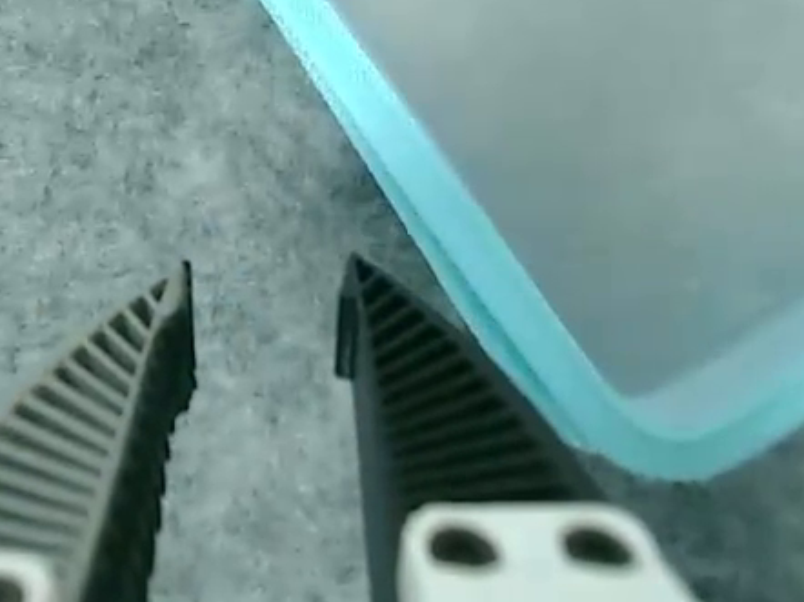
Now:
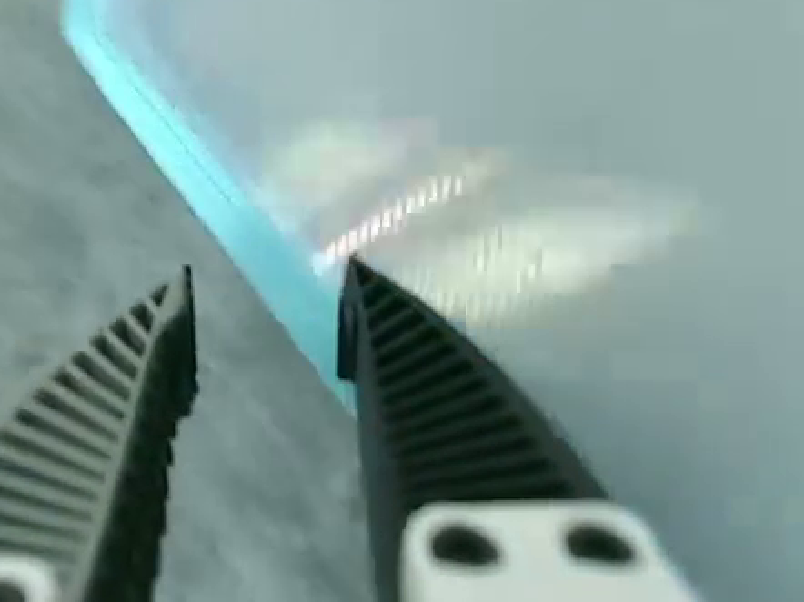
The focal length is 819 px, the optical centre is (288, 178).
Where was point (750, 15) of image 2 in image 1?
out of view
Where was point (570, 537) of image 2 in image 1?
on the gripper
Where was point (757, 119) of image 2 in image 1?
out of view
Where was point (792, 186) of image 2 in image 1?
out of view
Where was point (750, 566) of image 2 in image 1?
out of view
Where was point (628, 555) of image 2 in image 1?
on the gripper
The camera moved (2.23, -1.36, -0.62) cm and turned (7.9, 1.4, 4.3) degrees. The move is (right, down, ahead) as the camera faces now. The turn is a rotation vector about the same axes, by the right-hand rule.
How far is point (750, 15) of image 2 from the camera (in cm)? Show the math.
Match in image 1: out of view, so can't triangulate
Depth by eye ~ 17.7 cm
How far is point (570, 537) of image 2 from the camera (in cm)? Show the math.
Match in image 1: it moves with the camera, so can't triangulate
Depth by eye ~ 7.1 cm
